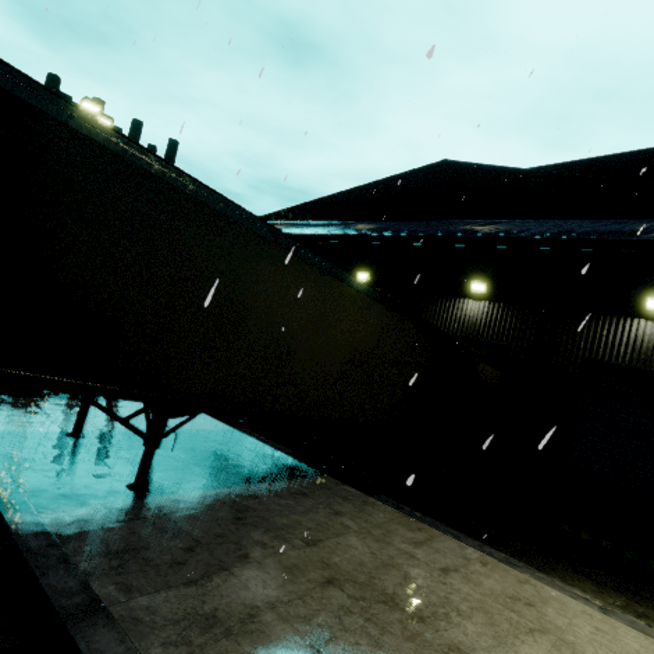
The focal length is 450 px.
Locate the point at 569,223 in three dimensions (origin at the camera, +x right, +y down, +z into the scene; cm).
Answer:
(686, -295, 1301)

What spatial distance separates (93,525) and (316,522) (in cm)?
286

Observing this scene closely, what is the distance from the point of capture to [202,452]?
7971 mm

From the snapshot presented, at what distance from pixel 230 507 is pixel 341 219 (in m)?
16.6

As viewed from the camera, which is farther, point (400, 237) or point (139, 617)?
point (400, 237)

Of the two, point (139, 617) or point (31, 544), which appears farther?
point (31, 544)

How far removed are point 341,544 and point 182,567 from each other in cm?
215

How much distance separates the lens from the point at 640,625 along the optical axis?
7014 millimetres

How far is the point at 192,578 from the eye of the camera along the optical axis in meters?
4.20

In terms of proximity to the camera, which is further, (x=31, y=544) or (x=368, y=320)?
(x=368, y=320)

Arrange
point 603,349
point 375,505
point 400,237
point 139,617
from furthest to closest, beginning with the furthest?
point 603,349, point 400,237, point 375,505, point 139,617

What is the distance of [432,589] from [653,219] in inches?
511

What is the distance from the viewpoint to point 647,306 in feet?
42.5

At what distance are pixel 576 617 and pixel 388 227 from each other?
37.4 ft

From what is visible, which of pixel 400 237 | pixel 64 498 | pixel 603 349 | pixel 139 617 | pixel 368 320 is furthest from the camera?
pixel 603 349

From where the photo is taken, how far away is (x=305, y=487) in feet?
24.6

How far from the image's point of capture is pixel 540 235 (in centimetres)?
969

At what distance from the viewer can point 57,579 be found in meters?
3.65

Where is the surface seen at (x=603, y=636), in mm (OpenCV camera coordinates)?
(3028, 3409, 5083)

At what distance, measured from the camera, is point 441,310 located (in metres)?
16.9

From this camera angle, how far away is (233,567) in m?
4.56

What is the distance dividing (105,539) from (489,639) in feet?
13.0

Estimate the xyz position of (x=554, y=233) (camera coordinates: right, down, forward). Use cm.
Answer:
(504, -210, 1019)
